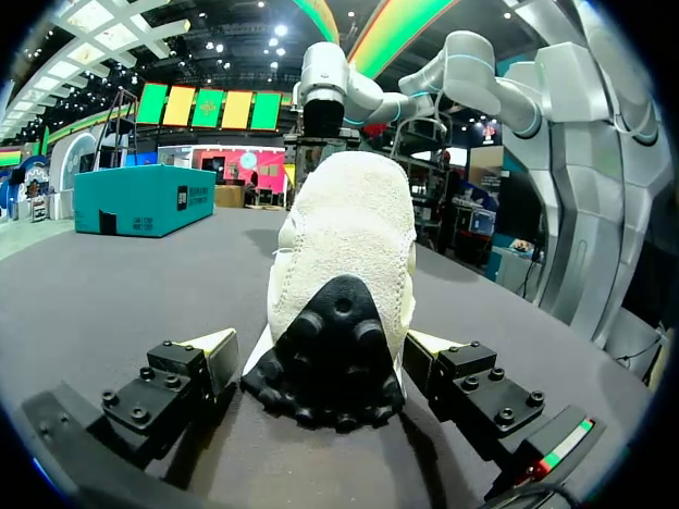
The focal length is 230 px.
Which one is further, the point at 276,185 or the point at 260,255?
the point at 276,185

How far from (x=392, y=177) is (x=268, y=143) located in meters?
6.563

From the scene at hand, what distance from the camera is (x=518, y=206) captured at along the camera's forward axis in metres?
0.964

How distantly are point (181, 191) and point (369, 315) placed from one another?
516 mm

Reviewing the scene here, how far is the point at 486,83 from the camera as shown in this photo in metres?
0.304

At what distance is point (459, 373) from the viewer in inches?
2.49

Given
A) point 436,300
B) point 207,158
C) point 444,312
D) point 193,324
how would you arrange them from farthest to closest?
point 207,158, point 436,300, point 444,312, point 193,324

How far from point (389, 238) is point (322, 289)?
28 millimetres

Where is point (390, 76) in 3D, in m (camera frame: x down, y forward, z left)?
(-4.596, 4.559, -1.361)

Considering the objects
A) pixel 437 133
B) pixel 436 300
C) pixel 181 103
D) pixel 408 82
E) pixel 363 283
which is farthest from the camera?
pixel 181 103

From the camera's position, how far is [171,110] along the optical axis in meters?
3.232

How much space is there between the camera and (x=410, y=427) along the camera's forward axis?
0.092 meters

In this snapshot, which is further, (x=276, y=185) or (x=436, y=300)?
(x=276, y=185)

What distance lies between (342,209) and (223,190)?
11.125 feet

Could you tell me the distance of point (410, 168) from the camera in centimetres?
258.7

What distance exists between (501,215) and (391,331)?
137.0 cm

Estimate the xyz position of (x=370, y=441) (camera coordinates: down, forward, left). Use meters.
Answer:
(0.090, 0.084, -0.016)

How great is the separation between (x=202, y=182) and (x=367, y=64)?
562.3 cm

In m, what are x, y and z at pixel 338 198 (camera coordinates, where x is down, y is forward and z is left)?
(-0.019, 0.078, 0.000)

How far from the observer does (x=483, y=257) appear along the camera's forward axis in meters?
3.768

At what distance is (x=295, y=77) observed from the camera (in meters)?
4.674

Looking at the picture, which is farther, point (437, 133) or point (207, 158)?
point (207, 158)

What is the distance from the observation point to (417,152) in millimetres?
2732
